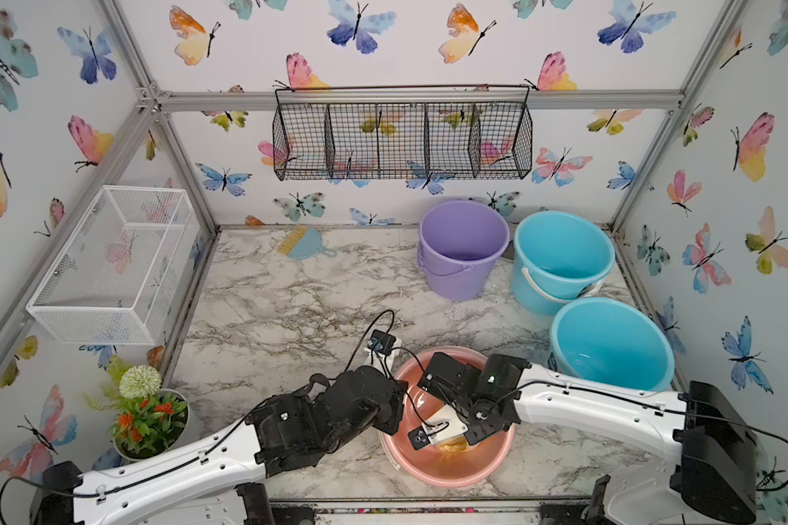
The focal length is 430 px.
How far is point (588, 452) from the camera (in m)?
0.844
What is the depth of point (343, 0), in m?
0.825
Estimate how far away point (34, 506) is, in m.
0.447
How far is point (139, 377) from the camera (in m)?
0.763
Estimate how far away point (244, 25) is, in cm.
85.0
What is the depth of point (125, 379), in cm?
76.1
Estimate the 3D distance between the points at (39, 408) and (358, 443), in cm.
54.3
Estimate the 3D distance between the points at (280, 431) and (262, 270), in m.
0.696
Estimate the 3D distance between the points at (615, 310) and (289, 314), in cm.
72.8
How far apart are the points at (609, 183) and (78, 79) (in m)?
1.234
